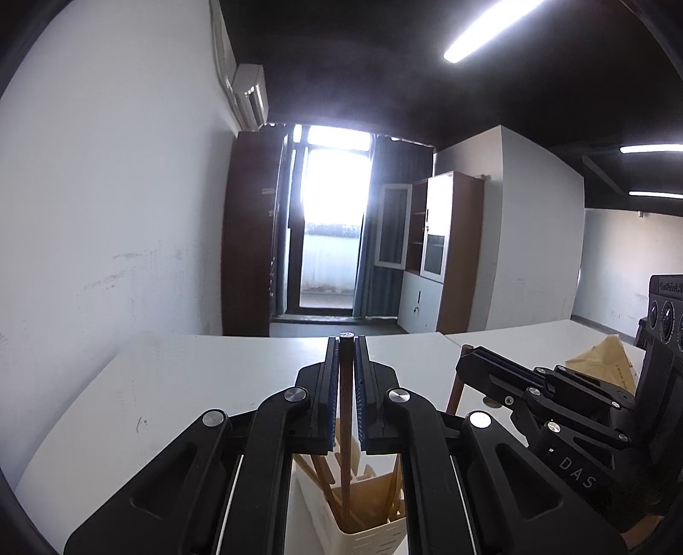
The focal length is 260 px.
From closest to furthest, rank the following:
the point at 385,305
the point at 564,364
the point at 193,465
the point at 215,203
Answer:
the point at 193,465
the point at 564,364
the point at 215,203
the point at 385,305

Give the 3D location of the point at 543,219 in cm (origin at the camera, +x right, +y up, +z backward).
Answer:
(202.8, 64.7, -207.8)

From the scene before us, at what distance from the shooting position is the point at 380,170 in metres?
2.952

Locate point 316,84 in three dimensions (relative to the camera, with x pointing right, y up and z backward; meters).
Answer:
(-0.307, 2.004, -2.098)

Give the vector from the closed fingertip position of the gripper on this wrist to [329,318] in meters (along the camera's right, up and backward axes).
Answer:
(-0.205, -0.417, -3.096)

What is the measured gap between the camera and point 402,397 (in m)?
0.081

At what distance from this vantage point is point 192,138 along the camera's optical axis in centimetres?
107.4

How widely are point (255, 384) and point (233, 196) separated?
1.808m

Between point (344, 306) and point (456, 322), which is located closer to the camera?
point (456, 322)

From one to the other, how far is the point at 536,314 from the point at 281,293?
2.979 m

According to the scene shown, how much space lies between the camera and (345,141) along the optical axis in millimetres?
2984

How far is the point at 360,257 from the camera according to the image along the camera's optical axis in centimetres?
315.1

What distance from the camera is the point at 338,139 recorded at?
297.1 cm

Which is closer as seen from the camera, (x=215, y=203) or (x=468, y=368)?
(x=468, y=368)

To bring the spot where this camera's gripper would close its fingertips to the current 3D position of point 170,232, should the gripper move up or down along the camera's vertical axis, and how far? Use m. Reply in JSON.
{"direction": "up", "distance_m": 0.270}

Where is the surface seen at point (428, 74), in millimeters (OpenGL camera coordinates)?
(777, 1956, -1802)

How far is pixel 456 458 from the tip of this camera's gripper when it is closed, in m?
0.077

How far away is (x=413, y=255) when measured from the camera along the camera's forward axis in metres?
2.879

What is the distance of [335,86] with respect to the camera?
212.6 centimetres

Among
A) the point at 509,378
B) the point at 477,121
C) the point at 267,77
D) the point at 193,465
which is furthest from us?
the point at 477,121

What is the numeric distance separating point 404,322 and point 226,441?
3017 millimetres

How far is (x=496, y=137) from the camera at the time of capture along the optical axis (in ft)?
6.319

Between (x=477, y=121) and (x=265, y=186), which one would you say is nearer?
(x=265, y=186)

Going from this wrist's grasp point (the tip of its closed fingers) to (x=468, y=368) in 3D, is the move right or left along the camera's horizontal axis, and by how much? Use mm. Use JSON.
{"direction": "right", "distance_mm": 69}

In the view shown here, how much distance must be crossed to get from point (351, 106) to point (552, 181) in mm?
2362

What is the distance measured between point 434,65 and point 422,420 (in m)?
2.677

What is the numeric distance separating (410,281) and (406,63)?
230.0cm
